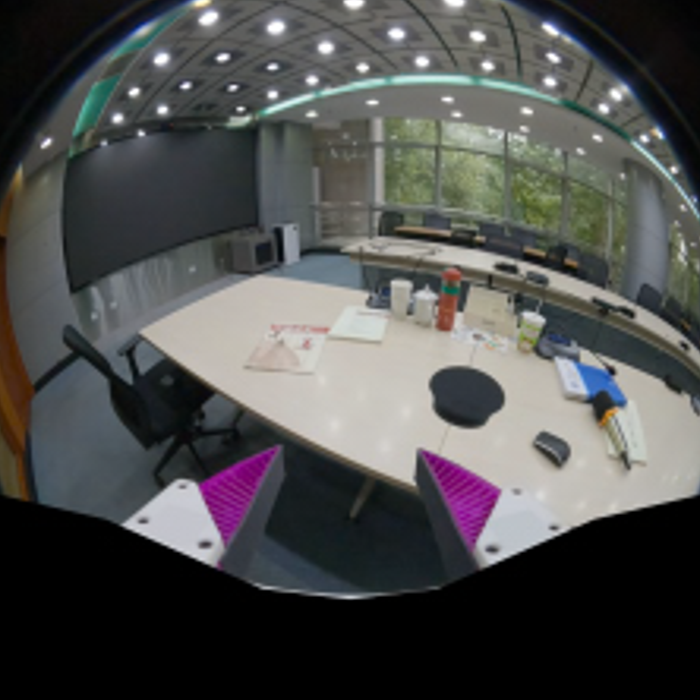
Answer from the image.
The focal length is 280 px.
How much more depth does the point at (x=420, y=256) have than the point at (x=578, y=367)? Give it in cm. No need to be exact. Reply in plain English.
Roughly 134 cm farther from the camera.
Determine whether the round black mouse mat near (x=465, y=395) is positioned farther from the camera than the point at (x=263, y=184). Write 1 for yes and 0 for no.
0
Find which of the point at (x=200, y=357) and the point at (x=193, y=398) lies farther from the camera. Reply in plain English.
Looks like the point at (x=193, y=398).
